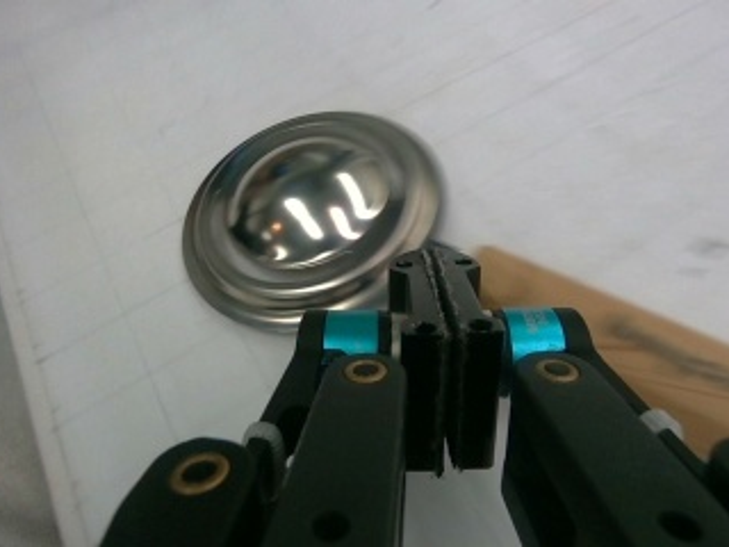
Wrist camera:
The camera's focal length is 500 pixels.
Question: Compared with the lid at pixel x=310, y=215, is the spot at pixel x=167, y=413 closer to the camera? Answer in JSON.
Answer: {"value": true}

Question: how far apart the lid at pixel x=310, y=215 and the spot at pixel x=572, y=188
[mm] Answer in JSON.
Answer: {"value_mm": 75}

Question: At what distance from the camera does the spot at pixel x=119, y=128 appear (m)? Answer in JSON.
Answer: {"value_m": 0.172}

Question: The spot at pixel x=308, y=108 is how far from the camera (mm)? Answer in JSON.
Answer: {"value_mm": 168}

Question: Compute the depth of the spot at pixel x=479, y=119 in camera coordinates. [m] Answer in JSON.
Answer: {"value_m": 0.158}

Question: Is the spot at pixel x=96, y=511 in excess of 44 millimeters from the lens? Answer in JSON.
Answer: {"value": true}

